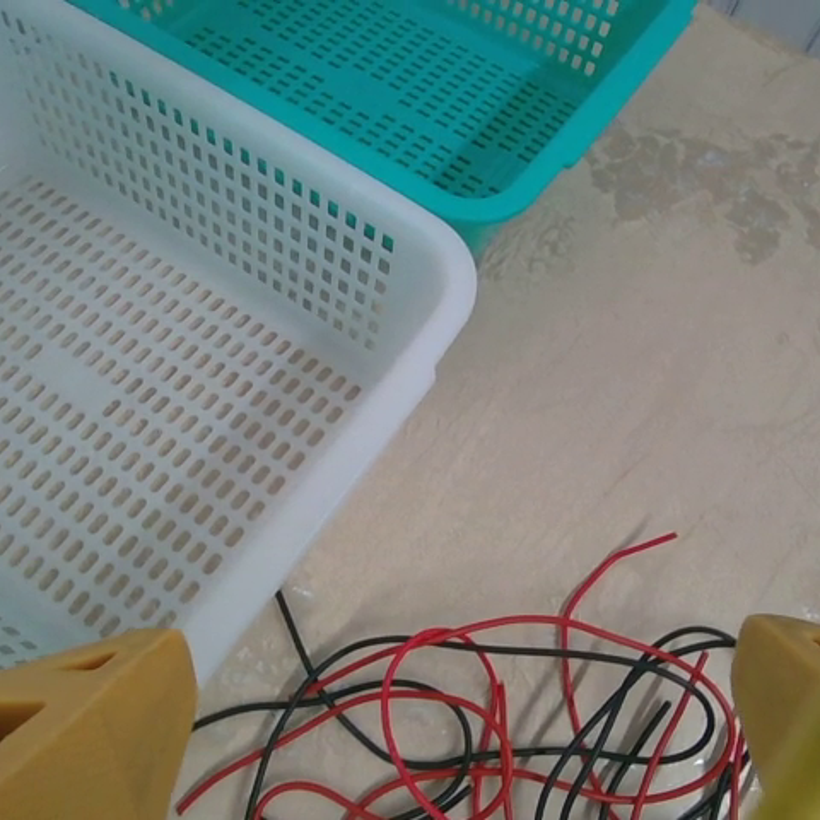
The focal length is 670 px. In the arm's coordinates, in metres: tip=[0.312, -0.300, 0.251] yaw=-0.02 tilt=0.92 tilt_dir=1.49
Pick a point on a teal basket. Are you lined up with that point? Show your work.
Teal basket: pixel (463, 101)
Going straight down, the gripper lands at: (415, 708)
Gap right in the picture: about 0.021 m
Gap up in the picture: about 0.384 m
Picture right, in the arm's axes = (cos(yaw), sin(yaw)) = (cos(-0.02), sin(-0.02)) = (1.000, -0.020)
Picture up, in the arm's axes = (-sin(yaw), cos(yaw)) = (0.020, 1.000)
Move = gap right * picture right + gap up * picture up = 0.021 * (1.000, -0.020) + 0.384 * (0.020, 1.000) = (0.029, 0.384) m
Target = tip + move = (0.312, -0.300) + (0.029, 0.384) = (0.341, 0.084) m
Length of the move = sqrt(0.029^2 + 0.384^2) = 0.385 m
Lined up (within 0.02 m)? 0.385 >= 0.02, so no
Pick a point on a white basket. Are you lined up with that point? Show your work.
White basket: pixel (181, 320)
Going straight down, the gripper lands at: (415, 708)
Gap right in the picture: about -0.136 m
Gap up in the picture: about 0.195 m
Picture right, in the arm's axes = (cos(yaw), sin(yaw)) = (cos(-0.02), sin(-0.02)) = (1.000, -0.020)
Picture up, in the arm's axes = (-sin(yaw), cos(yaw)) = (0.020, 1.000)
Move = gap right * picture right + gap up * picture up = -0.136 * (1.000, -0.020) + 0.195 * (0.020, 1.000) = (-0.132, 0.198) m
Target = tip + move = (0.312, -0.300) + (-0.132, 0.198) = (0.180, -0.102) m
Length of the move = sqrt((-0.132)^2 + 0.198^2) = 0.238 m
Lined up (within 0.02 m)? 0.238 >= 0.02, so no
